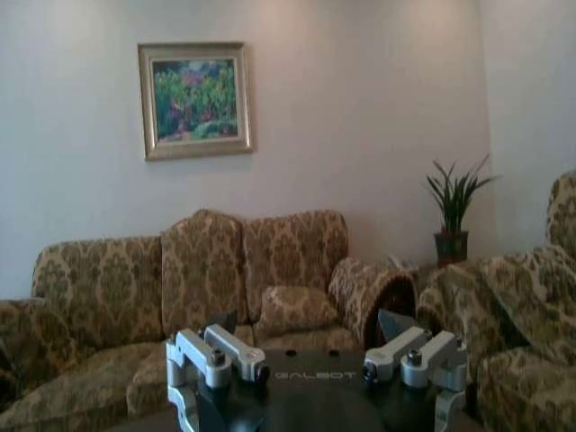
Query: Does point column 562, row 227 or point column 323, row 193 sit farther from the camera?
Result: Point column 323, row 193
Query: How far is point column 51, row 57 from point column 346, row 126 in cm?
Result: 222 centimetres
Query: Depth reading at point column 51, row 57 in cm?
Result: 207 centimetres
